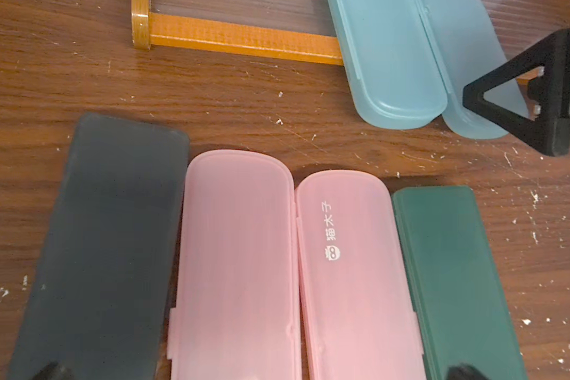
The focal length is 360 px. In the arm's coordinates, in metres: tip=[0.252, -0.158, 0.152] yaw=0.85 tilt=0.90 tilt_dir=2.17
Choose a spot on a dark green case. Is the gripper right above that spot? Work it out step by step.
Dark green case: at (450, 275)
Where the gripper would land: (207, 347)
Offset right in the picture ≈ 0.167 m
Offset up in the picture ≈ 0.040 m
Picture right, in the arm's axes = (cos(yaw), sin(yaw)) = (cos(0.85), sin(0.85)) = (0.660, 0.751)
Picture up, in the arm's axes = (-sin(yaw), cos(yaw)) = (-0.751, 0.660)
Move = offset right × picture right + offset up × picture up = 0.167 × (0.660, 0.751) + 0.040 × (-0.751, 0.660) = (0.080, 0.152) m
Target = tip + move = (0.252, -0.158) + (0.080, 0.152) = (0.332, -0.006) m
Length of the move = √(0.080² + 0.152²) = 0.172 m
Lined up (within 0.02 m)? 0.172 ≥ 0.02, so no
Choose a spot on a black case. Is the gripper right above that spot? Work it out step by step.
Black case: at (114, 243)
Where the gripper would land: (207, 347)
Offset right in the picture ≈ -0.056 m
Offset up in the picture ≈ 0.050 m
Picture right, in the arm's axes = (cos(yaw), sin(yaw)) = (cos(0.85), sin(0.85)) = (0.660, 0.751)
Picture up, in the arm's axes = (-sin(yaw), cos(yaw)) = (-0.751, 0.660)
Move = offset right × picture right + offset up × picture up = -0.056 × (0.660, 0.751) + 0.050 × (-0.751, 0.660) = (-0.075, -0.009) m
Target = tip + move = (0.252, -0.158) + (-0.075, -0.009) = (0.177, -0.167) m
Length of the move = √((-0.075)² + (-0.009)²) = 0.076 m
Lined up (within 0.02 m)? 0.076 ≥ 0.02, so no
